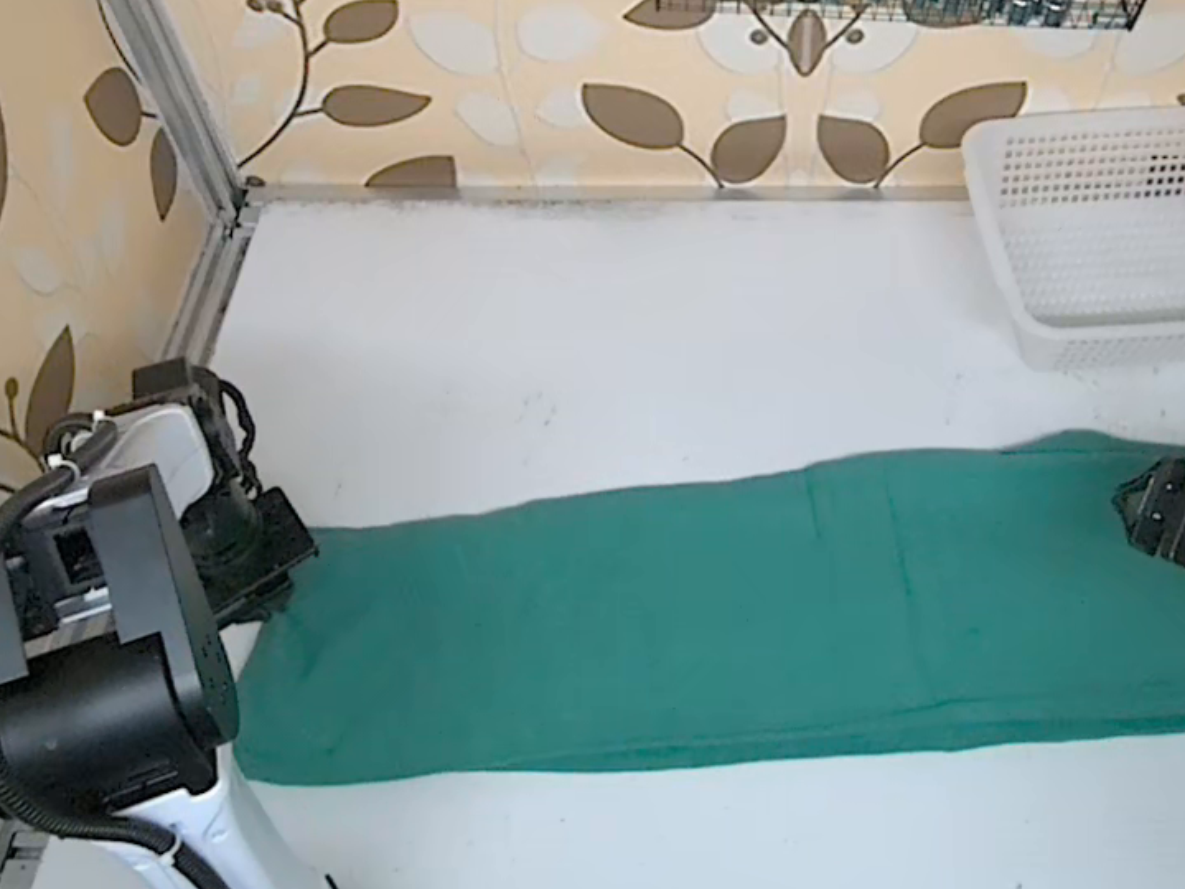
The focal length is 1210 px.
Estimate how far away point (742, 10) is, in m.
1.120
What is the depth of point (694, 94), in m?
1.166
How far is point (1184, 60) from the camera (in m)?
1.137
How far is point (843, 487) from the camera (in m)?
1.003
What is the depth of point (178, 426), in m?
0.694
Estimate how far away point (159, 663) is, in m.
0.503
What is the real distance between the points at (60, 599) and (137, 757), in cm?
8.7
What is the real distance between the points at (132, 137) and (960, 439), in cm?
79.9
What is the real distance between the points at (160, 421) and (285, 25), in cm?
54.7
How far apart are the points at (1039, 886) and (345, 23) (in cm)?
90.7
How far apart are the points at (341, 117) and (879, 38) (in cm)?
52.8
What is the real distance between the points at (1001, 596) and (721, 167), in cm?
52.3
